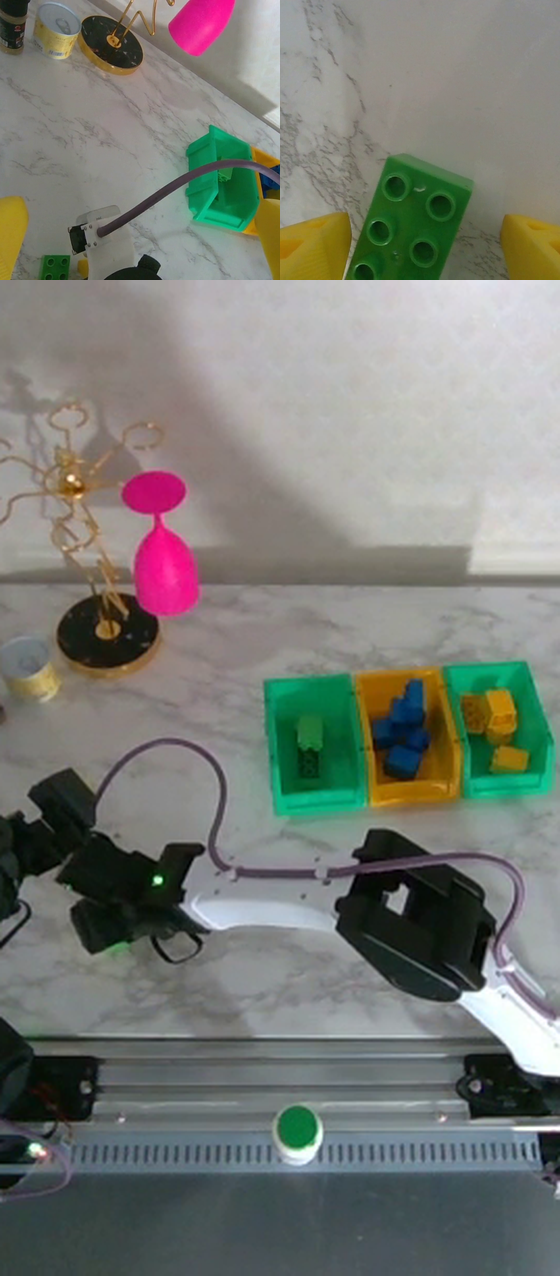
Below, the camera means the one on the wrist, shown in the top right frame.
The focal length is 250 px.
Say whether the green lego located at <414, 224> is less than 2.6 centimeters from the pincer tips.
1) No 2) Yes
2
